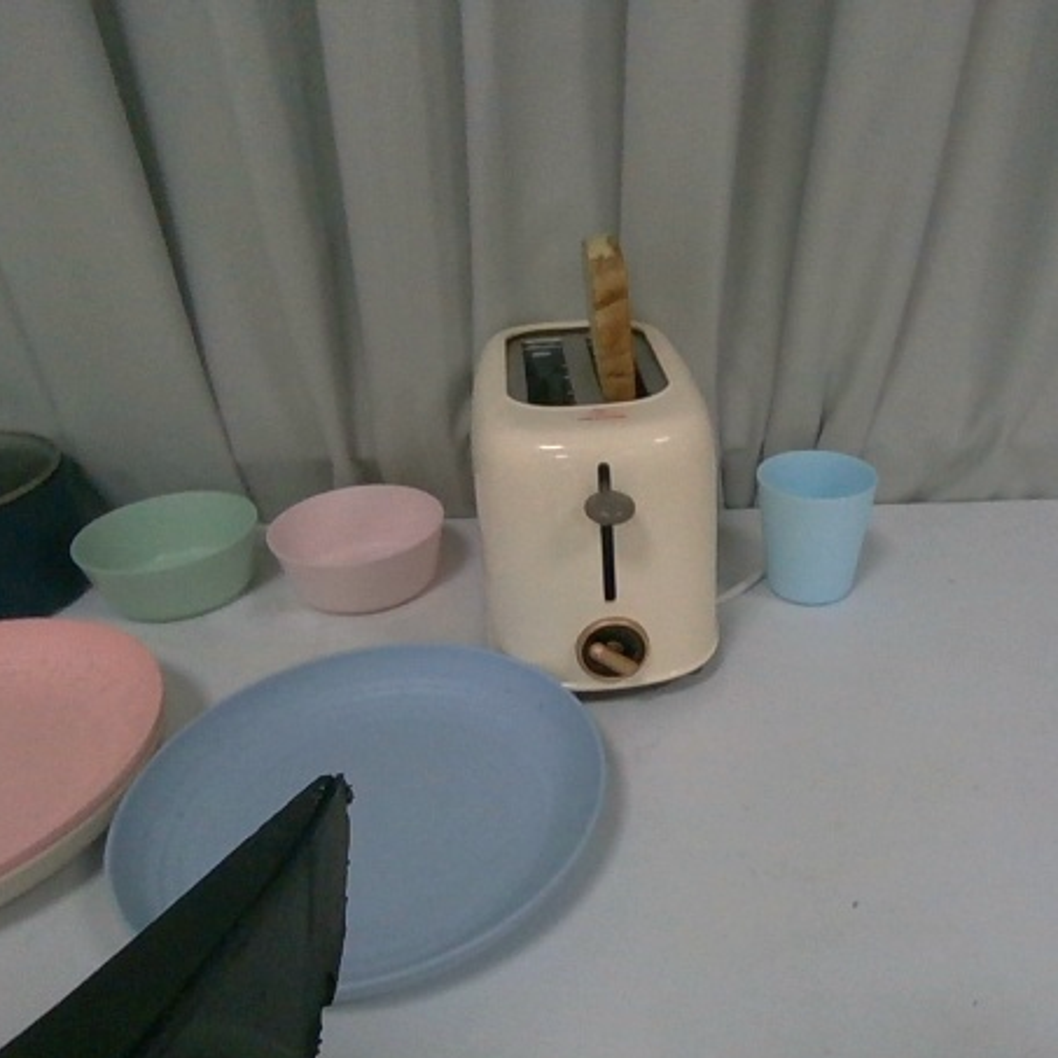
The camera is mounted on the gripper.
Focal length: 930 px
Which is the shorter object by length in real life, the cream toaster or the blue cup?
the blue cup
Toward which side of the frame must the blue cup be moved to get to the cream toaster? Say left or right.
left
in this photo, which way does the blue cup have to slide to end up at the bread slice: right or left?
left
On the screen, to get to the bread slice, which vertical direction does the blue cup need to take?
up
